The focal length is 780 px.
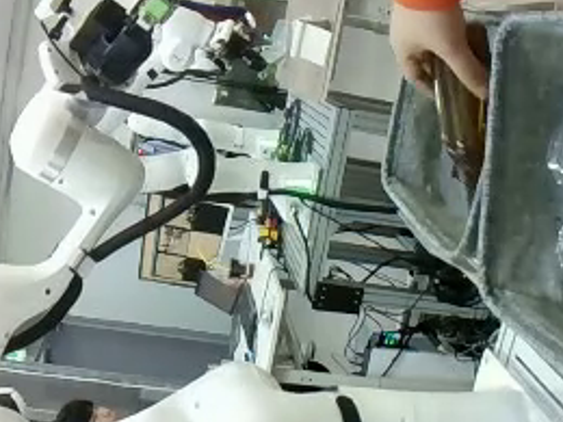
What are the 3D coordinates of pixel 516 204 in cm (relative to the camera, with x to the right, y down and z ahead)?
(18.2, -0.6, 58.6)

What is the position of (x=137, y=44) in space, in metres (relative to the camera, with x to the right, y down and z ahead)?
(-0.169, -0.193, 0.882)

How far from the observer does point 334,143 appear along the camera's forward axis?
228.9cm

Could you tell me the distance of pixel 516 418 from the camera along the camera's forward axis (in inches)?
35.22

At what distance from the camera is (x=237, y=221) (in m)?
3.145

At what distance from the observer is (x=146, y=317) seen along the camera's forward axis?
6154 mm

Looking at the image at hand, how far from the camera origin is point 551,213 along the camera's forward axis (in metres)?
0.591

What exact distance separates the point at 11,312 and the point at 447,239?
495 millimetres

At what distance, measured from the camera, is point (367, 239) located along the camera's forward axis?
2681 mm

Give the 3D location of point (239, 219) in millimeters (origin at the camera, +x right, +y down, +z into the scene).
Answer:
(-172, 34, 3137)

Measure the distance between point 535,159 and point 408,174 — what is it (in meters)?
0.346

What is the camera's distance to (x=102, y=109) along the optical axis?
0.995m

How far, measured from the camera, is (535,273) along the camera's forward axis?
0.589m

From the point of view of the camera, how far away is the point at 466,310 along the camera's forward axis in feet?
8.120
